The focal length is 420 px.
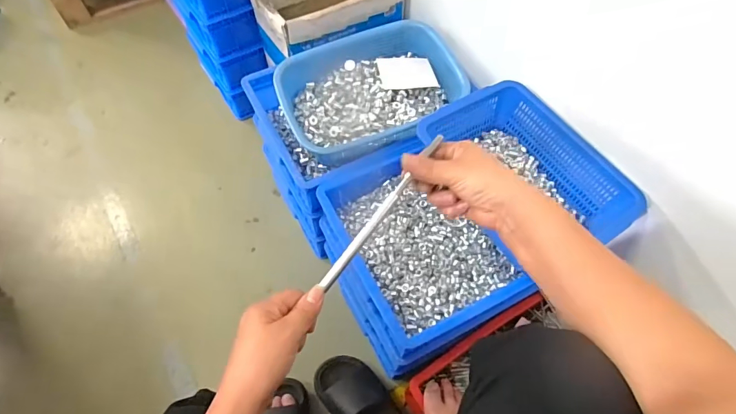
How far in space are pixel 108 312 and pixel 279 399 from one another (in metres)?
0.435

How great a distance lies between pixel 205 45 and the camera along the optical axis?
3.413 feet

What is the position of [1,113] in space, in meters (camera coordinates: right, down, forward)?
(-1.034, -0.263, 1.174)

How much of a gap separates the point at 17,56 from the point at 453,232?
1.481m

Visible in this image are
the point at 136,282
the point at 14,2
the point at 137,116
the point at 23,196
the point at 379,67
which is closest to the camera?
the point at 379,67

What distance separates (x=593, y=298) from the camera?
1.168 ft

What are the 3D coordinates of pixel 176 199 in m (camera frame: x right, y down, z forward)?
(-0.492, -0.020, 1.073)

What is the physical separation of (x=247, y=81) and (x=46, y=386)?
69.7 centimetres

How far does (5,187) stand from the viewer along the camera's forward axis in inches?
41.66

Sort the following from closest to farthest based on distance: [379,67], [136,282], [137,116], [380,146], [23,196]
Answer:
[380,146]
[379,67]
[136,282]
[23,196]
[137,116]

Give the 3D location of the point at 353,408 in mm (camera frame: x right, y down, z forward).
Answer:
(-24, 346, 715)

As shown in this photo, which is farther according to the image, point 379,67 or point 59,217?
point 59,217

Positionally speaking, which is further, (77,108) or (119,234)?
(77,108)

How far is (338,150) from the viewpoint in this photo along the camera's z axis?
0.775m

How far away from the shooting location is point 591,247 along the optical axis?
0.372m

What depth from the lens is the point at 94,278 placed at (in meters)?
0.928

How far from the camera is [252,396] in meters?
0.343

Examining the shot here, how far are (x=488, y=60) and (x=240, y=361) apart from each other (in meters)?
0.699

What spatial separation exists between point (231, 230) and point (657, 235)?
86.3 centimetres

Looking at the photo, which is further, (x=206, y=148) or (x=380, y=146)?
(x=206, y=148)

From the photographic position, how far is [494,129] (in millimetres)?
784

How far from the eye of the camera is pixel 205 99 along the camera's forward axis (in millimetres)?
1203

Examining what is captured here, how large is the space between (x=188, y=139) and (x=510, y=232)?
1.016 meters
